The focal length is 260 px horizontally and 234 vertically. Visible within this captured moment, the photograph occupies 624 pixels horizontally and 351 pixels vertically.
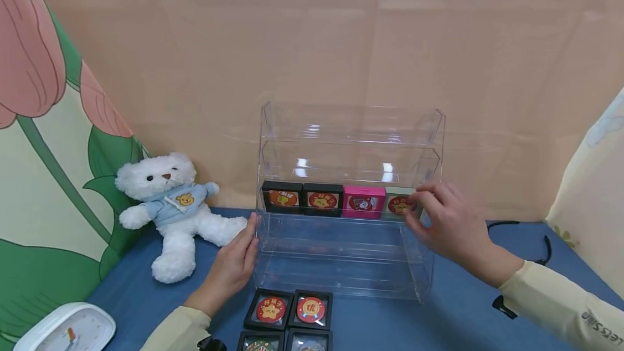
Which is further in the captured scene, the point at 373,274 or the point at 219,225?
the point at 219,225

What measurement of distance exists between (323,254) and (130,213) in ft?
1.312

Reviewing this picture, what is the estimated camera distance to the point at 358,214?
1.606 ft

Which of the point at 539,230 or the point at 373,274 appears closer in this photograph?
the point at 373,274

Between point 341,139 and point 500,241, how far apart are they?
45.6 cm

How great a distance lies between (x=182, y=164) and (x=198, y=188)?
71 mm

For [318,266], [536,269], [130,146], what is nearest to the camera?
[536,269]

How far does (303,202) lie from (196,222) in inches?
11.22

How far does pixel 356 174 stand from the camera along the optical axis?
59.9 cm

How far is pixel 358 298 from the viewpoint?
0.487 meters

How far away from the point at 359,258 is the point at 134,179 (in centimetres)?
51.0

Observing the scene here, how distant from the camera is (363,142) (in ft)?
1.798

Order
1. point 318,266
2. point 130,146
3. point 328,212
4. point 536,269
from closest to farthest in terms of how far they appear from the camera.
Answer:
1. point 536,269
2. point 328,212
3. point 318,266
4. point 130,146

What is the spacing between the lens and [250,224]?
0.446 meters

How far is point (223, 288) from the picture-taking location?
15.64 inches

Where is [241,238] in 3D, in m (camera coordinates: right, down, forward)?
(-0.114, 0.114, 0.430)

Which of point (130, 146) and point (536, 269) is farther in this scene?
point (130, 146)

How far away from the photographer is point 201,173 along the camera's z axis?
69.5 centimetres

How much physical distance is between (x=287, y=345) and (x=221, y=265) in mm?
174

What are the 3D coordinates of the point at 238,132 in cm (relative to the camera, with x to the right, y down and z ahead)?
(-16.0, -10.6, 58.8)

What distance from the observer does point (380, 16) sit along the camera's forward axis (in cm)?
40.5

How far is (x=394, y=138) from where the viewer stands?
21.23 inches

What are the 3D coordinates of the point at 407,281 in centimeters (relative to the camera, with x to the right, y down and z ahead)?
(19.1, 23.5, 51.4)
